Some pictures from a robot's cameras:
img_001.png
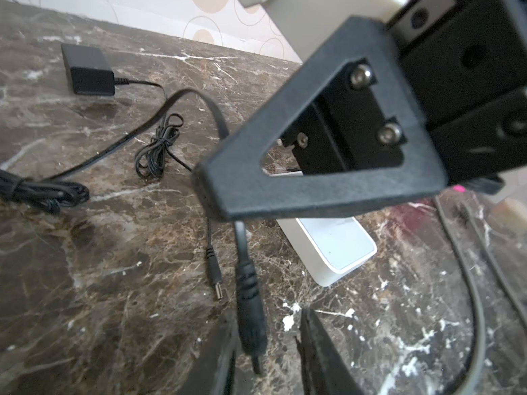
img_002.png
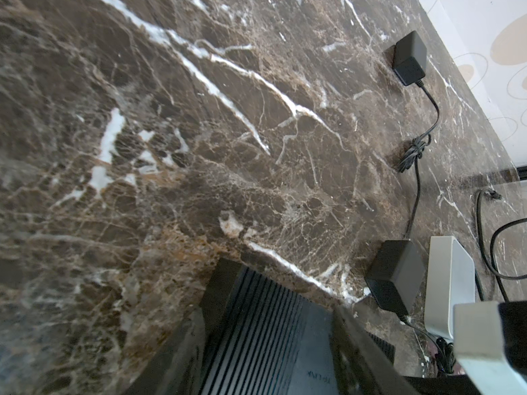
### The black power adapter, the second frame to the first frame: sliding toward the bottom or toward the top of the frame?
toward the top

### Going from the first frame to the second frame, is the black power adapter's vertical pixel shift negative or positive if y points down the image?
positive

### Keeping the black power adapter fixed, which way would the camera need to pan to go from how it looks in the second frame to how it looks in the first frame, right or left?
right

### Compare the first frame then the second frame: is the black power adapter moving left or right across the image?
right

